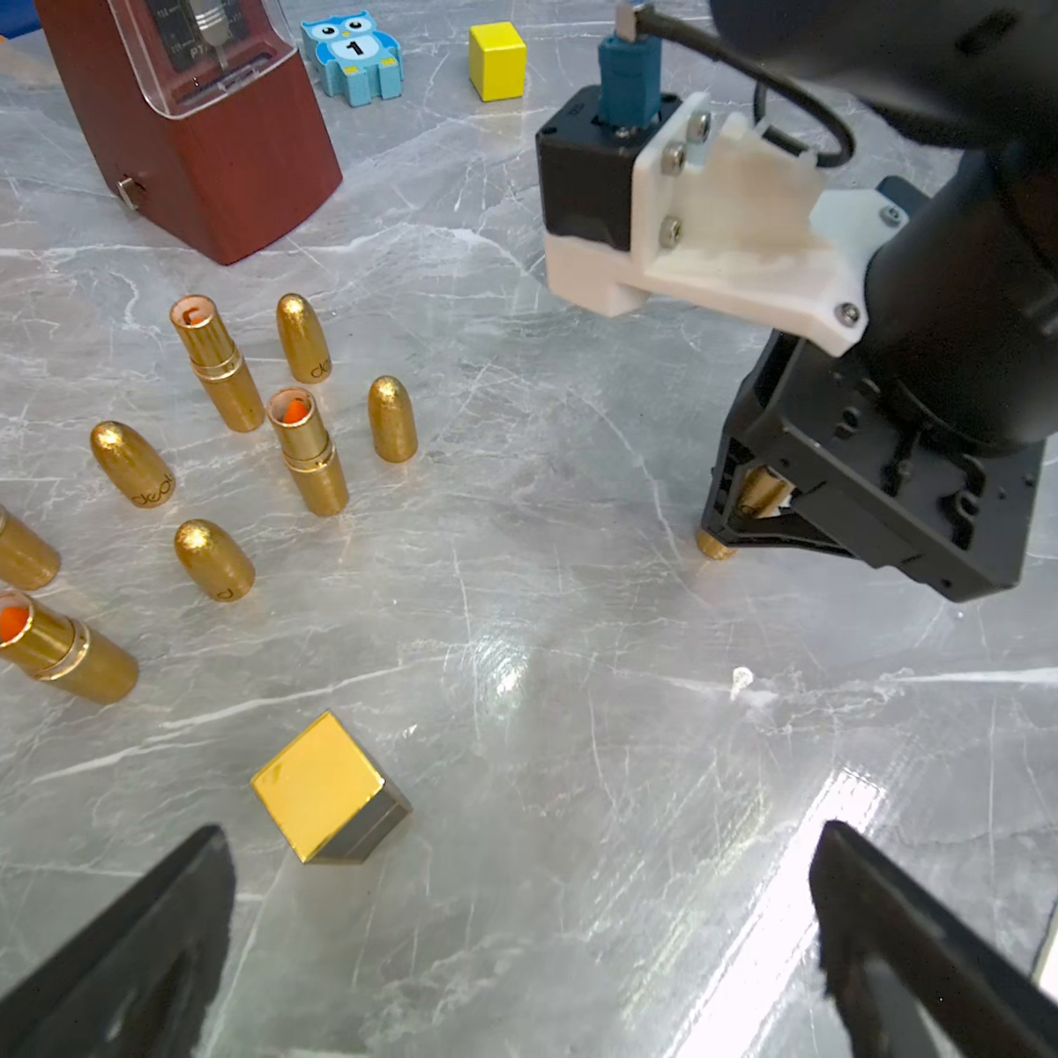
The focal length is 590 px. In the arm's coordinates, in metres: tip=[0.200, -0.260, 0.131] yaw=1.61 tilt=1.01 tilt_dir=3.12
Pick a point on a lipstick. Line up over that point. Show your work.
Lipstick: at (760, 492)
Spot straight below the gripper: (494, 873)
Offset right in the picture ≈ 0.088 m
Offset up in the picture ≈ 0.108 m
Picture right, in the arm's axes = (cos(yaw), sin(yaw)) = (cos(1.61), sin(1.61)) = (-0.039, 0.999)
Picture up, in the arm's axes = (-sin(yaw), cos(yaw)) = (-0.999, -0.039)
Move = offset right × picture right + offset up × picture up = 0.088 × (-0.039, 0.999) + 0.108 × (-0.999, -0.039) = (-0.111, 0.084) m
New position = tip + move = (0.200, -0.260) + (-0.111, 0.084) = (0.089, -0.176) m
Length of the move = √((-0.111)² + 0.084²) = 0.139 m
Lined up to begin with (within 0.02 m)? 0.139 ≥ 0.02, so no
